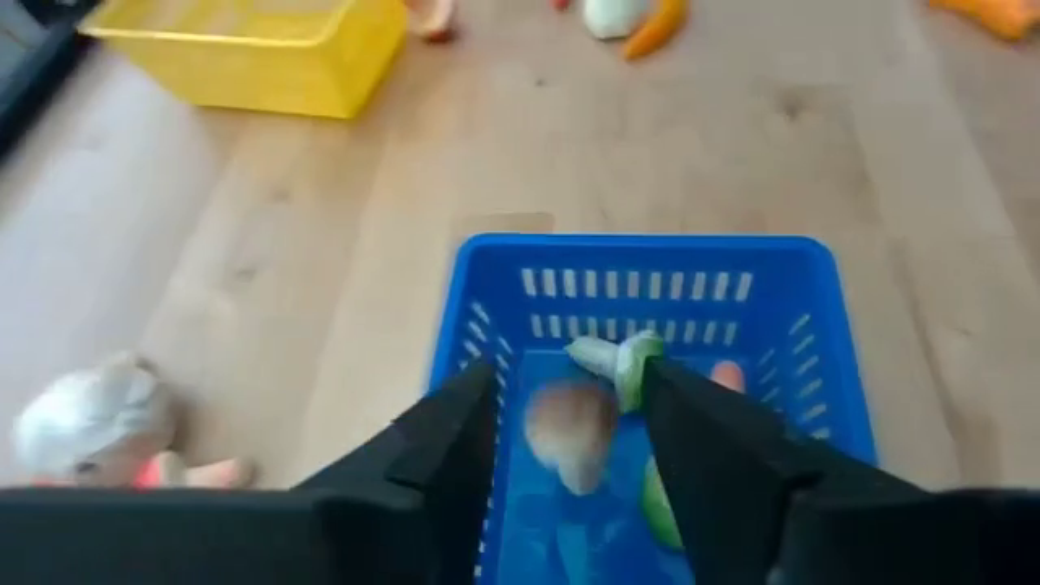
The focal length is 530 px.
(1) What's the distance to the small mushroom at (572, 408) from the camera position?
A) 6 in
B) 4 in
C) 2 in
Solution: A
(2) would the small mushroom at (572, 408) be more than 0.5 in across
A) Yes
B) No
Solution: A
